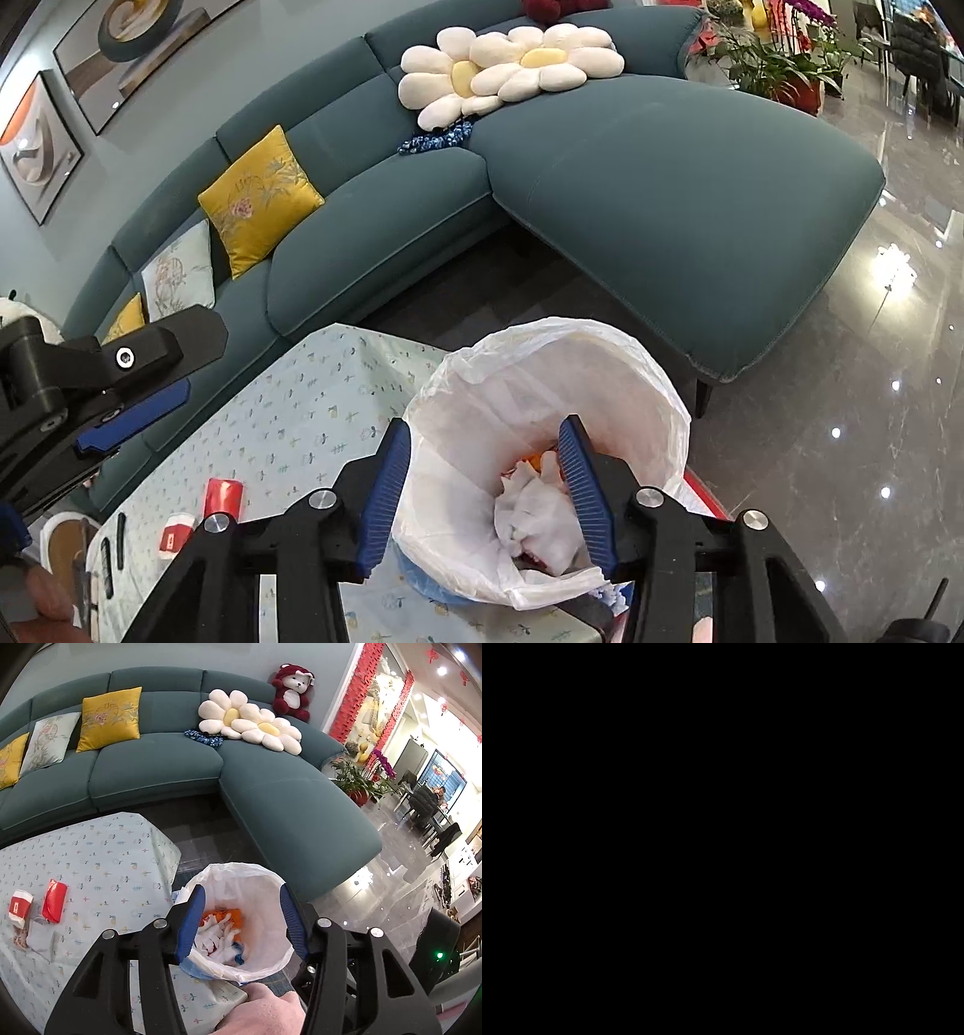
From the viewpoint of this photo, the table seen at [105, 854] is 0.36m away.
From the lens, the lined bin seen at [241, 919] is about 0.53m away.
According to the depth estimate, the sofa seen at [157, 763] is 0.77m from the camera.
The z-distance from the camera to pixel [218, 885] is 0.43m.
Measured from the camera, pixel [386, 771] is 1.50m away.
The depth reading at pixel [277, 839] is 0.65m.
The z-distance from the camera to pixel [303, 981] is 0.09m.
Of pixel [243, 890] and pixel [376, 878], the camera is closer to pixel [243, 890].
